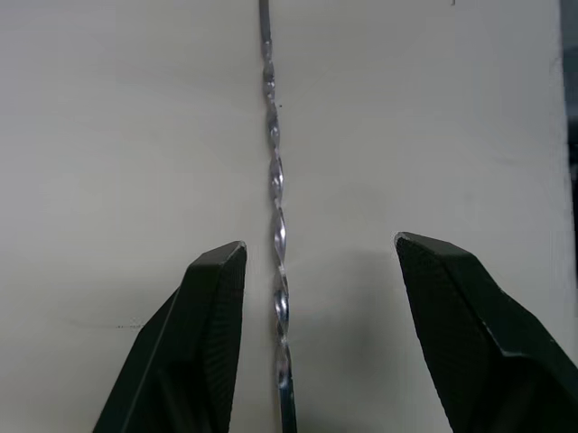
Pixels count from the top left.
**Question:** The spot at column 399, row 241 or the spot at column 299, row 255, which one's closer?
**Answer:** The spot at column 399, row 241.

**Question:** What is the distance between the camera and the spot at column 76, row 327?
**Answer:** 105 millimetres.

**Question:** The spot at column 246, row 111 or the spot at column 200, row 327, farther from camera?
**Answer:** The spot at column 246, row 111.

**Question:** Estimate the distance that separates the spot at column 279, row 185 and the spot at column 399, row 241.
**Answer:** 47 millimetres.

**Question:** Distance from camera: which is greater, the spot at column 279, row 185 or the spot at column 270, row 363?
**Answer:** The spot at column 279, row 185.

**Question:** Based on this photo, what's the distance between the spot at column 200, row 327 and the spot at column 76, row 327?
**Answer:** 66 millimetres.

